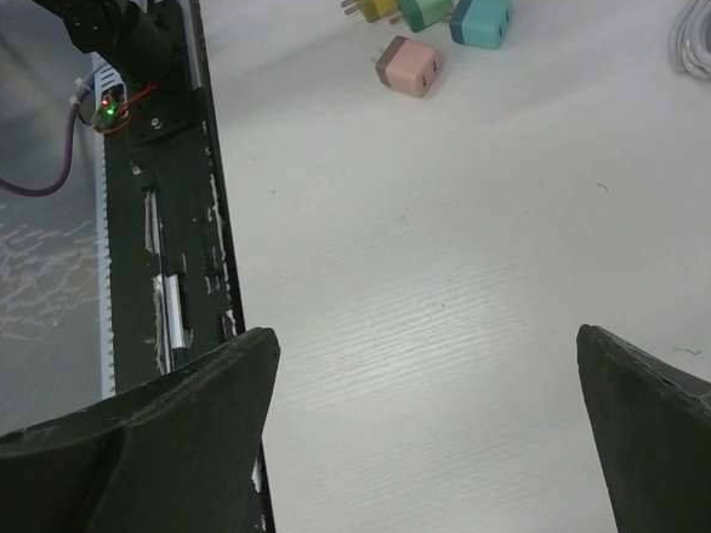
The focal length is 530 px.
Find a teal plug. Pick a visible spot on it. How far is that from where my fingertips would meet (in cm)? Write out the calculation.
Where the fingertips would meet: pixel (423, 336), depth ≈ 15.0 cm
Teal plug: pixel (479, 21), depth ≈ 45.6 cm
Ahead = object depth − fingertip depth = 45.6 − 15.0 = 30.6 cm
Right of the fingertips ≈ 4.6 cm
Down from the fingertips ≈ -24.0 cm
Straight-line distance = √(ahead² + right² + down²) = √(30.6² + 4.6² + (-24.0)²) = 39.2 cm
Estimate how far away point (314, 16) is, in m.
0.54
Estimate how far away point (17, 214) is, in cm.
53.6
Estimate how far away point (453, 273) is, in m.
0.40
